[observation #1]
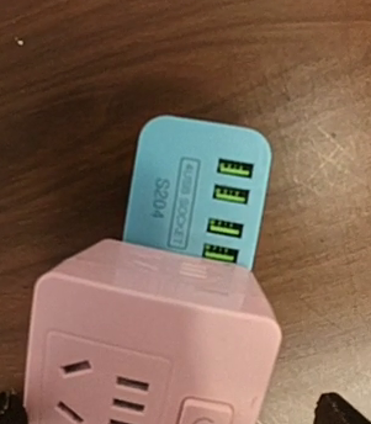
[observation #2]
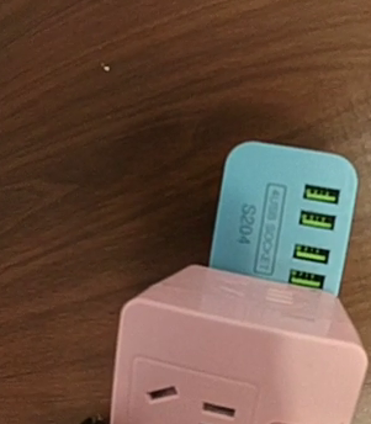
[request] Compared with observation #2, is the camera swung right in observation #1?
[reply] Yes
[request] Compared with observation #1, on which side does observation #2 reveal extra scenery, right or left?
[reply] Left
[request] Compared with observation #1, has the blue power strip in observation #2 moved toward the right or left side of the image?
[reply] Right
